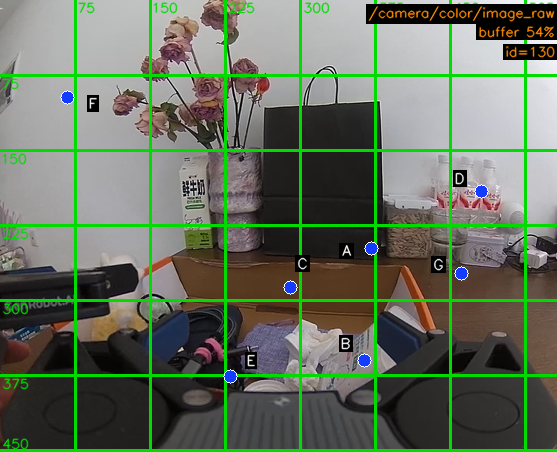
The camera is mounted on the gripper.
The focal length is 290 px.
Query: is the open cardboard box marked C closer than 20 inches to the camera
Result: yes
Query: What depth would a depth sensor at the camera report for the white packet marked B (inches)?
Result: 6.6 inches
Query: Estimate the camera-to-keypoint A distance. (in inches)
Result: 22.7 inches
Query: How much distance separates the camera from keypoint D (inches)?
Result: 21.6 inches
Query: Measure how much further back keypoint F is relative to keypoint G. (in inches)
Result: 16.8 inches
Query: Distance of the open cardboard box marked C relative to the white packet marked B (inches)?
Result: 8.1 inches
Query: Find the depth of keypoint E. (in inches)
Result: 8.7 inches
